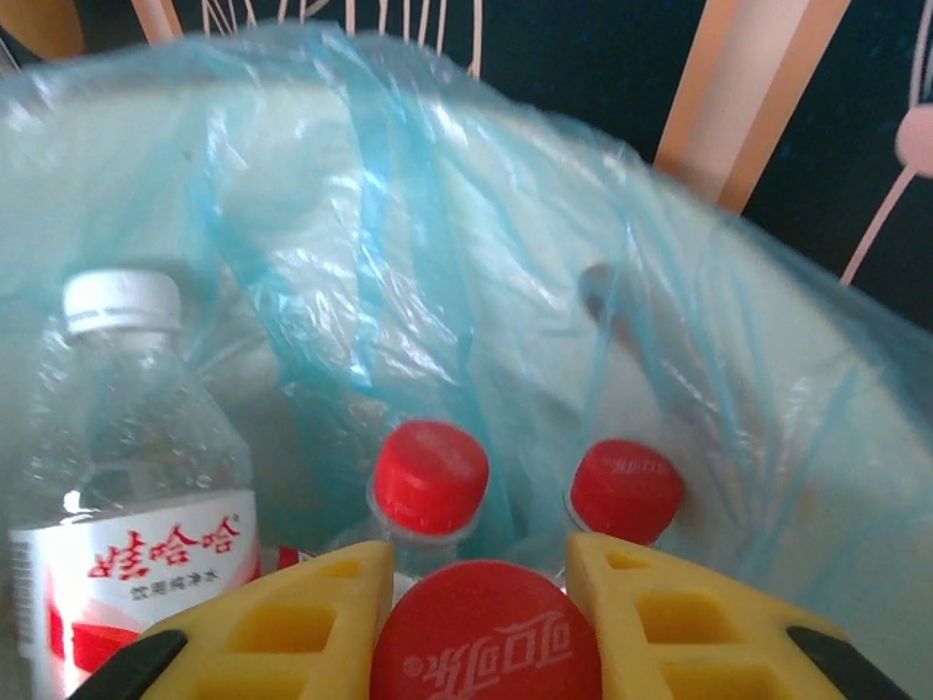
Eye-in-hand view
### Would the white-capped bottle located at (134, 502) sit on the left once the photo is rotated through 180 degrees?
no

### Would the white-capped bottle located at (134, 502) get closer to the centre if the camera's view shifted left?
yes

